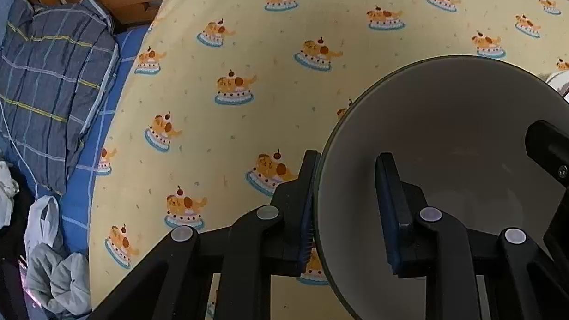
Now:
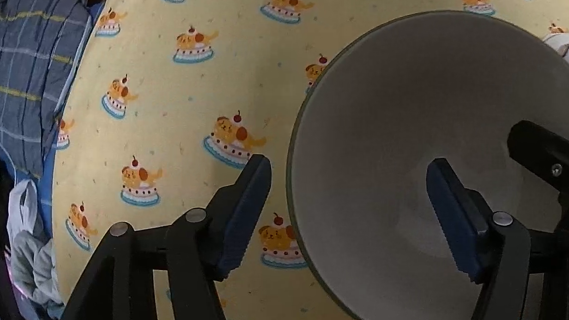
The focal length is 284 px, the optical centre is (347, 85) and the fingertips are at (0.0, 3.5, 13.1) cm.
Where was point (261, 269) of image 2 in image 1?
[295, 285]
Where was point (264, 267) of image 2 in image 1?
[298, 283]
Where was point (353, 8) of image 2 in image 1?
[377, 56]
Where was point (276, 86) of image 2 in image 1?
[311, 128]
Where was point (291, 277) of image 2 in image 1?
[320, 293]
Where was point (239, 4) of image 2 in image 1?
[275, 51]
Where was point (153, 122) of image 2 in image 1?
[197, 156]
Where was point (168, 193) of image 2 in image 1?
[212, 219]
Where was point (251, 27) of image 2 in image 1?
[287, 73]
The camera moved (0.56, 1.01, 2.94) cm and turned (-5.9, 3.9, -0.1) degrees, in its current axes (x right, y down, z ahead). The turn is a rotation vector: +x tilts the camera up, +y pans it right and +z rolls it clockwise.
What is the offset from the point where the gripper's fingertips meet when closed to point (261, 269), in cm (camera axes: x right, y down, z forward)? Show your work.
In image 1: (295, 285)
Lens distortion: too large to triangulate
Depth ≈ 14.3 cm
Right of the camera ≈ -5.3 cm
Down from the camera ≈ 11.4 cm
Offset = (right, down, depth) − fingertips = (-5.3, 11.4, 14.3) − (0.0, 3.5, 13.1) = (-5.3, 7.9, 1.2) cm
Between the fingers? no
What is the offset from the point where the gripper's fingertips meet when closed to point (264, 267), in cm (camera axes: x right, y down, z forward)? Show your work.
In image 1: (298, 283)
Lens distortion: too large to triangulate
Depth ≈ 14.4 cm
Right of the camera ≈ -5.1 cm
Down from the camera ≈ 11.2 cm
Offset = (right, down, depth) − fingertips = (-5.1, 11.2, 14.4) − (0.0, 3.5, 13.1) = (-5.1, 7.7, 1.3) cm
Between the fingers? no
